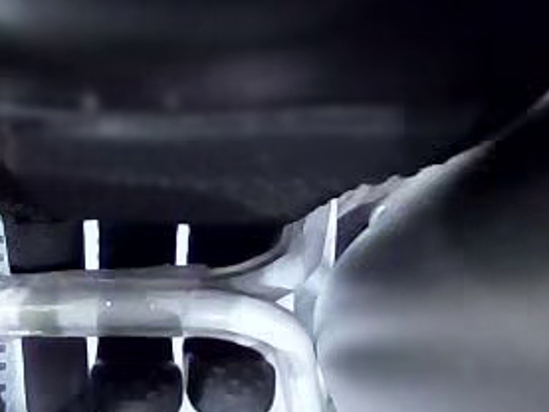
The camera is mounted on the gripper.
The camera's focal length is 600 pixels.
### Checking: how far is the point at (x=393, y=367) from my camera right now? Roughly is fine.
approximately 0.09 m

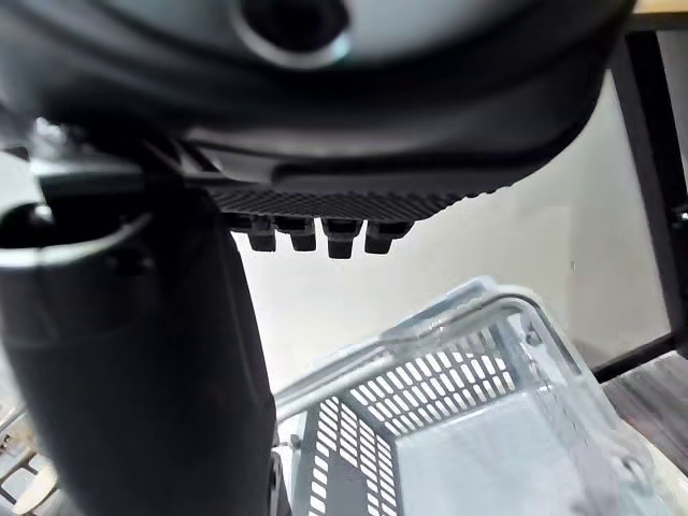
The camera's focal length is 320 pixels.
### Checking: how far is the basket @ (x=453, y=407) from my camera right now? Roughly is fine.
approximately 0.47 m

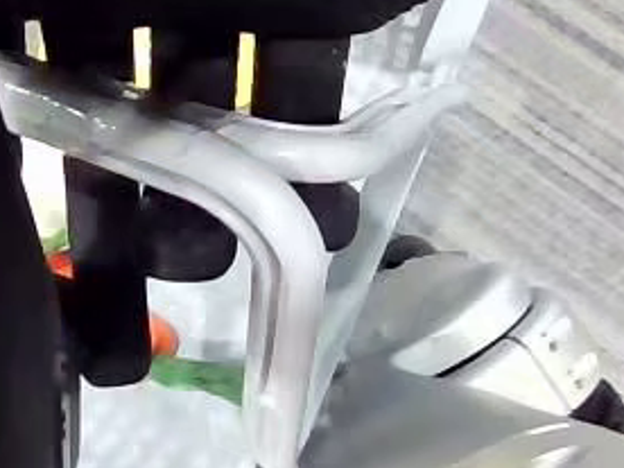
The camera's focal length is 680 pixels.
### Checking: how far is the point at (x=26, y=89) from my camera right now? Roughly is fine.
approximately 0.09 m

